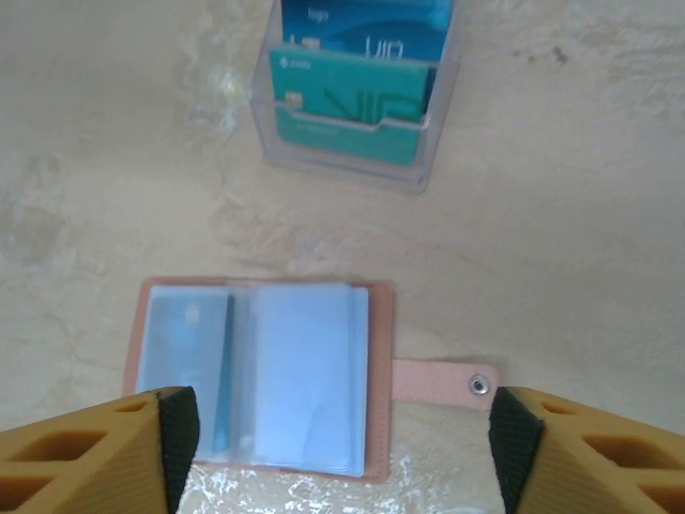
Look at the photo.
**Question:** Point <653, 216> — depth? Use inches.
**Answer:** Roughly 8.8 inches.

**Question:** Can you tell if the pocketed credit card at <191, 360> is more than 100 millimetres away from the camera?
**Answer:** Yes.

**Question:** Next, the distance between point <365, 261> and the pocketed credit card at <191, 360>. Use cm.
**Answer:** Roughly 11.7 centimetres.

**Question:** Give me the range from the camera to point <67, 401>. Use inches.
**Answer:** Roughly 10.4 inches.

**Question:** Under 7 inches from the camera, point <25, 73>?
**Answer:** No.

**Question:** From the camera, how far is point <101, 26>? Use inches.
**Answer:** Roughly 13.4 inches.

